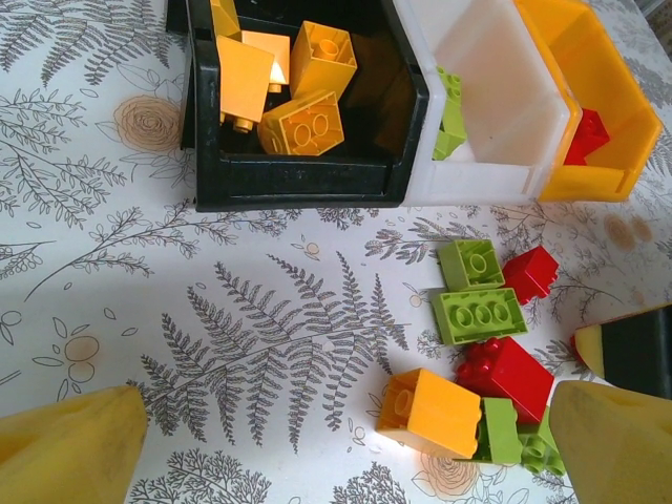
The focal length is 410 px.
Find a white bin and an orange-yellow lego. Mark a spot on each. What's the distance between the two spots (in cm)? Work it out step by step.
White bin: pixel (515, 109), depth ≈ 30.2 cm
Orange-yellow lego: pixel (431, 414), depth ≈ 19.7 cm
Offset in the image plane ≈ 20.4 cm
Depth offset = 30.2 − 19.7 = 10.5 cm
Straight-line distance = √(offset in the image plane² + depth offset²) = √(20.4² + 10.5²) = 22.9 cm
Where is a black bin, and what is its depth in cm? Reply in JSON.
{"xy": [364, 172], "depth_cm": 22.6}
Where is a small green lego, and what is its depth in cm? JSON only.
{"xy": [540, 450], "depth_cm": 21.9}
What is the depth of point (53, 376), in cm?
16.9
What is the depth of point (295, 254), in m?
0.24
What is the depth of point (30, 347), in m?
0.17
